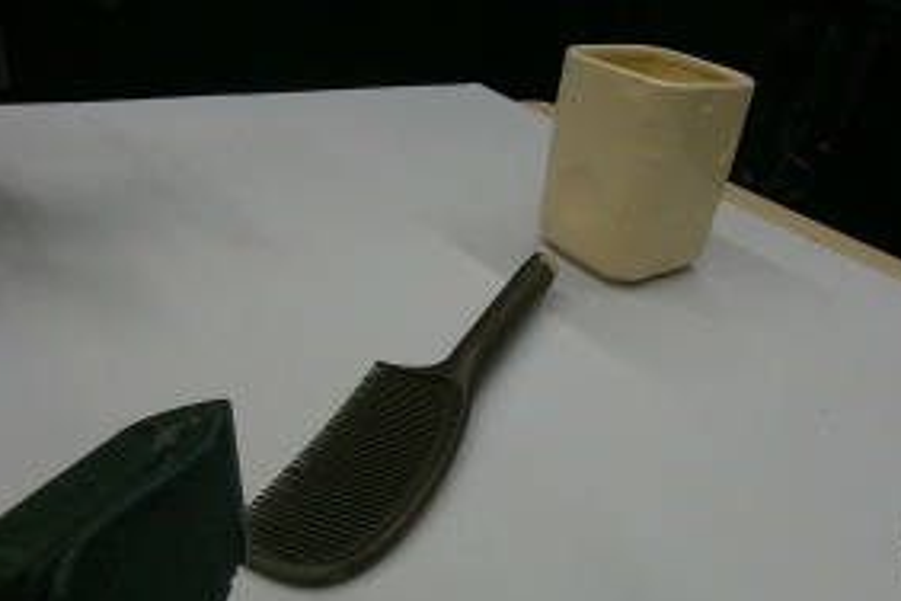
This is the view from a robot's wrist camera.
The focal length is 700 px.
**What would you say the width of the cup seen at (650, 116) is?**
9.8 centimeters.

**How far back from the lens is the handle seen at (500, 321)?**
31.3 centimeters.

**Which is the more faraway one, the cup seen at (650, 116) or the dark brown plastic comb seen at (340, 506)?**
The cup.

